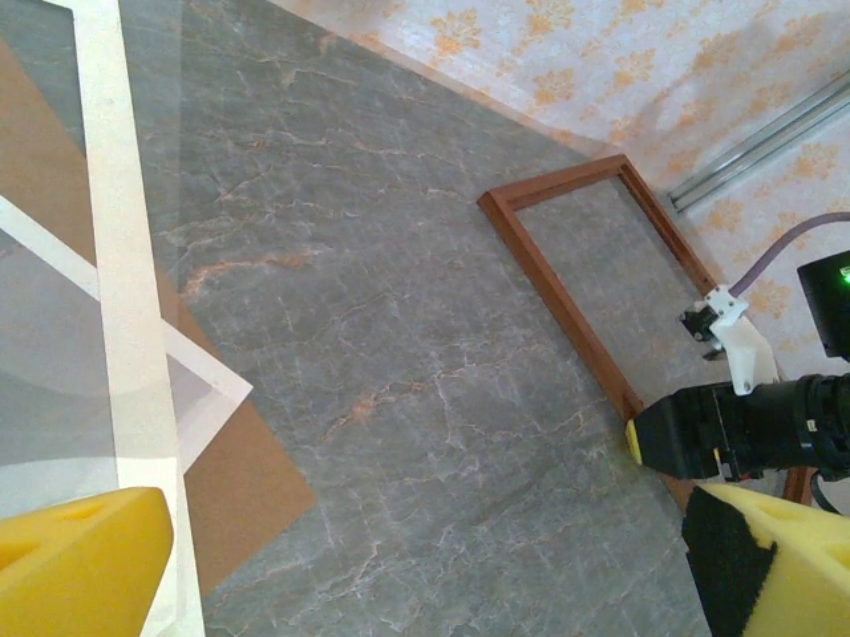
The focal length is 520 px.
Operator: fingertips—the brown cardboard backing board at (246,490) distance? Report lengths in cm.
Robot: Straight-line range from the fingertips to the brown cardboard backing board at (246,490): 17.3 cm.
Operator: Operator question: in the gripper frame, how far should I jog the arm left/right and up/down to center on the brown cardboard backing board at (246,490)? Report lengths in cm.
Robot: The in-plane displacement from the gripper axis to the brown cardboard backing board at (246,490) amounts to 8.2 cm to the left and 10.4 cm down.
